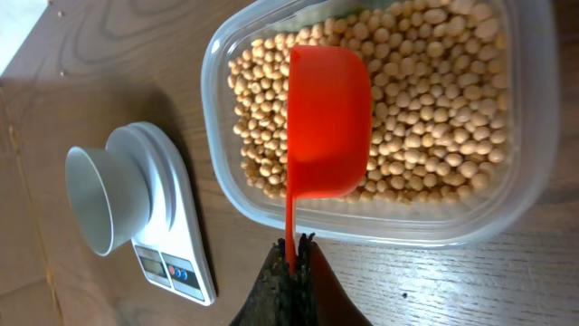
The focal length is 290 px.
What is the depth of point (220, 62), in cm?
16.9
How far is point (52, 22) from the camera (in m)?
0.50
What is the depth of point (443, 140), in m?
0.13
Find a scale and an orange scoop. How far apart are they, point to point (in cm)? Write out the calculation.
Scale: pixel (167, 244), depth ~ 35.0 cm
Orange scoop: pixel (328, 93), depth ~ 9.7 cm
Offset in the image plane ~ 19.8 cm
Depth offset = 35.0 - 9.7 = 25.3 cm
Straight-line distance = sqrt(offset in the image plane**2 + depth offset**2) = sqrt(19.8**2 + 25.3**2) = 32.1 cm
